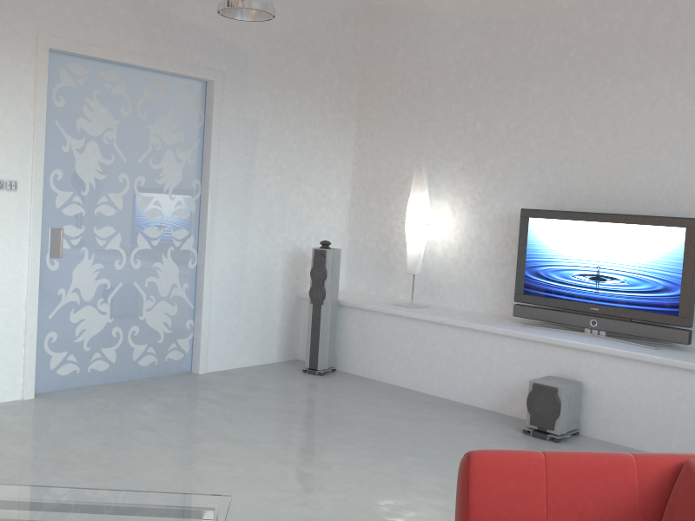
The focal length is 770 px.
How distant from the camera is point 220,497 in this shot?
3153mm

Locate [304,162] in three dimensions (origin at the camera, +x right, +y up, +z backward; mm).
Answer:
(-405, 920, -7223)

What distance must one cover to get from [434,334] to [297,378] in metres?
1.25

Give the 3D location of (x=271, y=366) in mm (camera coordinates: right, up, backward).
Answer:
(-694, -962, -7038)

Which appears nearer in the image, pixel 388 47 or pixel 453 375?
pixel 453 375

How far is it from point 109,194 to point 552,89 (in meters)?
3.61

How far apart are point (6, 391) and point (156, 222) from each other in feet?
5.60

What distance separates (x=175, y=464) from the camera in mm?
4335

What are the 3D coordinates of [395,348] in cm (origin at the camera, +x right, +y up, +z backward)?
(41, -75, -660)

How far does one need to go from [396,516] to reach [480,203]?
3502mm

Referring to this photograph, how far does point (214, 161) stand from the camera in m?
6.42

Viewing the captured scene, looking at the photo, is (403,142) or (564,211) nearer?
(564,211)

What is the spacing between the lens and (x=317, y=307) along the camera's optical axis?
6771 mm

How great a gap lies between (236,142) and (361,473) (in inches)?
130

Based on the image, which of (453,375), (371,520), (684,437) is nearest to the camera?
(371,520)

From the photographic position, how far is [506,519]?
261cm

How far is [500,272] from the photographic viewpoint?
6590mm

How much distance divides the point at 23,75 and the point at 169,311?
2189 millimetres

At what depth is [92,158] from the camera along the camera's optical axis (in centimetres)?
572

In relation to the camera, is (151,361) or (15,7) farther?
(151,361)

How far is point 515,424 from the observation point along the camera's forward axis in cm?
564

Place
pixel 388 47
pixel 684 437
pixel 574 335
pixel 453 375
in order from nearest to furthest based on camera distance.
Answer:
1. pixel 684 437
2. pixel 574 335
3. pixel 453 375
4. pixel 388 47

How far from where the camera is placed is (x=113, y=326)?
19.7 ft
